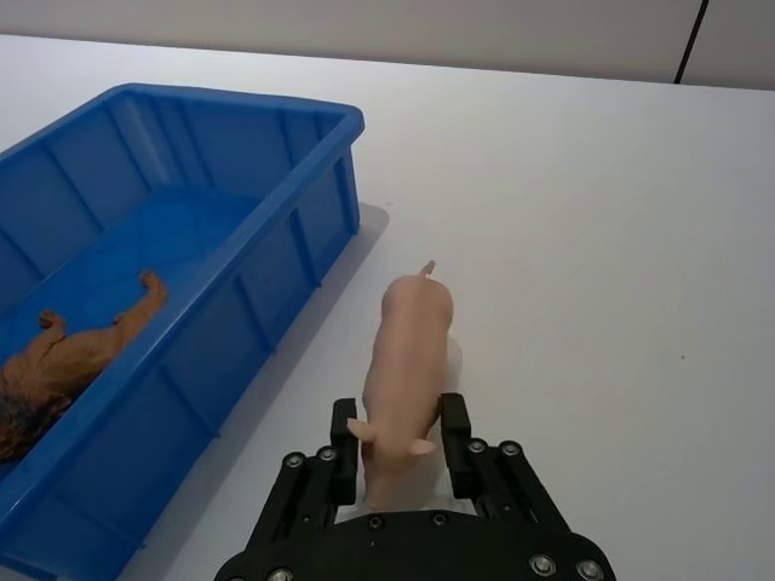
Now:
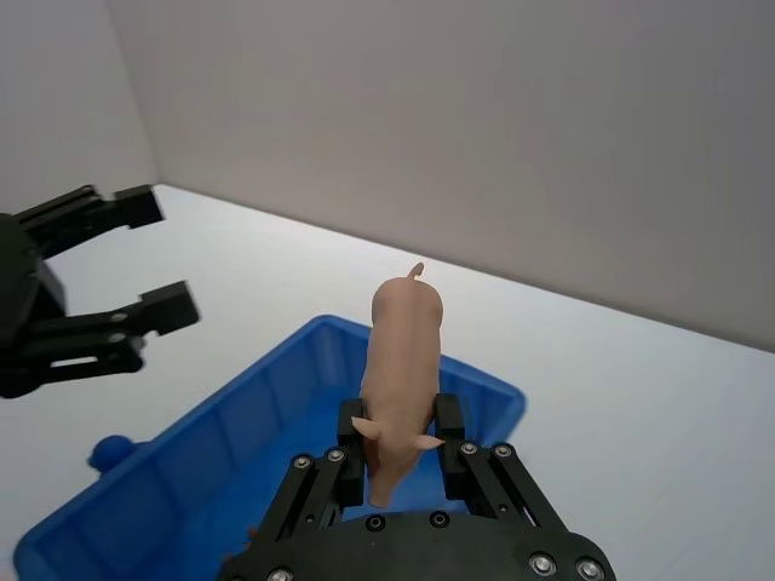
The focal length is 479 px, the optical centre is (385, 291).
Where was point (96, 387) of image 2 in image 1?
out of view
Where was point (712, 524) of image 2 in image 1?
[580, 229]
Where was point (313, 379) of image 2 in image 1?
[130, 168]
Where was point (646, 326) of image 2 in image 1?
[518, 79]
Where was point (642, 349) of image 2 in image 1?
[514, 99]
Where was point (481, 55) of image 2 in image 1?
out of view
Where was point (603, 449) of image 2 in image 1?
[472, 188]
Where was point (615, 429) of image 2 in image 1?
[485, 169]
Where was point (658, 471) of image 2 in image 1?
[528, 197]
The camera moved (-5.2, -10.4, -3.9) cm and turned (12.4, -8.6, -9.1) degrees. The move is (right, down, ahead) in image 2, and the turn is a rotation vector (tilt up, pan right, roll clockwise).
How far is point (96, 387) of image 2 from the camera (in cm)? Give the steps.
Match in image 1: out of view, so can't triangulate
Depth ≈ 44.1 cm
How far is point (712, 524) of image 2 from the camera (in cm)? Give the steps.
Match in image 1: (580, 229)
Lens distortion: small
Corrected for the turn = (580, 229) rotated by (-12.4, 8.6, 9.1) degrees = (670, 372)
Parallax in y = 372 - 524 = -152 px
Pixels from centre = 372 - 291 = 81 px
Depth = (focal length * move down - pixels from centre * move ahead) / parallax = (479 * (-10.4) - 81 * (-3.9)) / (-152) = (-4981.6 - (-315.9)) / (-152) = -4665.7 / (-152) = 30.7 cm
